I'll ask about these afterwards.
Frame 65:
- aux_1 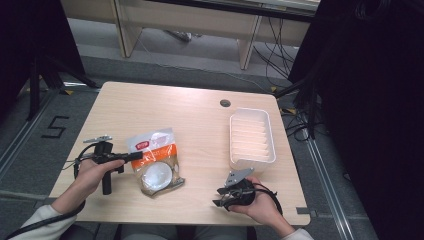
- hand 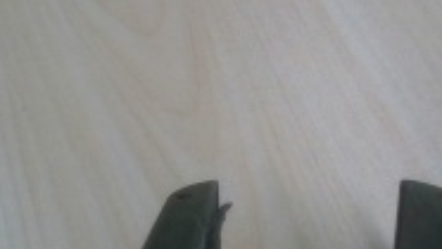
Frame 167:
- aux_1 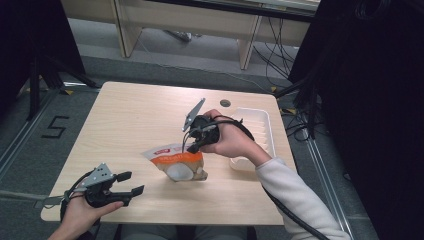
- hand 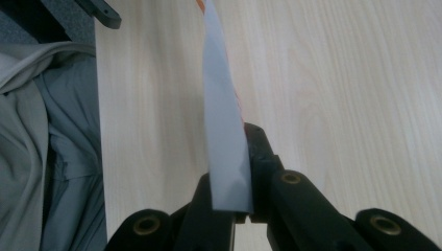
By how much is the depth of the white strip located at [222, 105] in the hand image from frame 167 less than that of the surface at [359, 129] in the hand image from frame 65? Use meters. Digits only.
0.050
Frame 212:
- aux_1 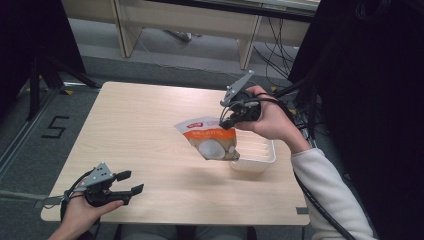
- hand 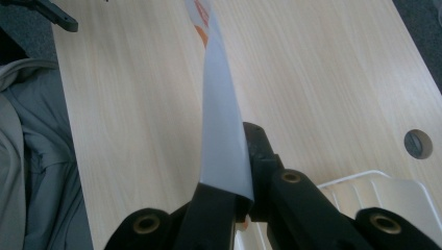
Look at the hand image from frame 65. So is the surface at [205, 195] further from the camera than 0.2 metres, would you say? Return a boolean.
false
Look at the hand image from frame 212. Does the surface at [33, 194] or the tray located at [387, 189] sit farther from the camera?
surface at [33, 194]
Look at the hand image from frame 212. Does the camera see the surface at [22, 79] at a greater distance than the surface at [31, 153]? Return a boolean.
true
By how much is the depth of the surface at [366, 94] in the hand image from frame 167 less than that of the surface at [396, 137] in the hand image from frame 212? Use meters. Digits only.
0.086
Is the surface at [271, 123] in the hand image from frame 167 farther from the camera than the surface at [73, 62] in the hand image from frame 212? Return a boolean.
false
